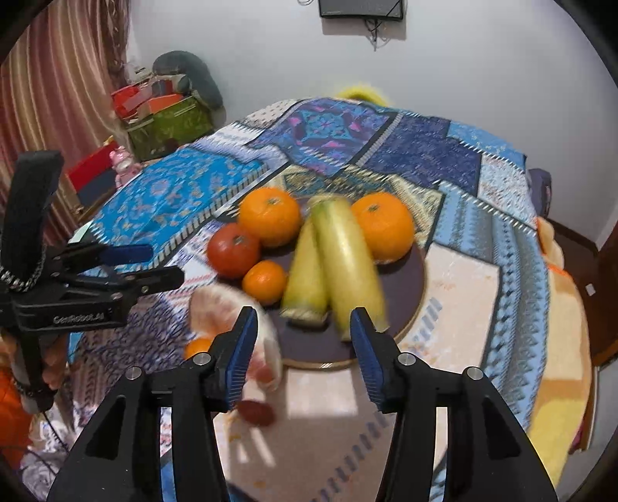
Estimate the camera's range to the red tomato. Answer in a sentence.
The picture puts the red tomato at a depth of 18.8 cm.

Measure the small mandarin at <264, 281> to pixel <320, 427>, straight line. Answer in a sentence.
The distance from the small mandarin at <264, 281> to pixel <320, 427> is 12.1 cm.

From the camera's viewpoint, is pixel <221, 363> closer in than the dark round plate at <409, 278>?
Yes

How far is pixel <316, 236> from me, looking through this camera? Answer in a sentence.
The scene depth at pixel <316, 236> is 18.7 cm.

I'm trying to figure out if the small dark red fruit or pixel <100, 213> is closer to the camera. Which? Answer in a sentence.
In this photo, of the small dark red fruit and pixel <100, 213>, the one closer to the camera is the small dark red fruit.

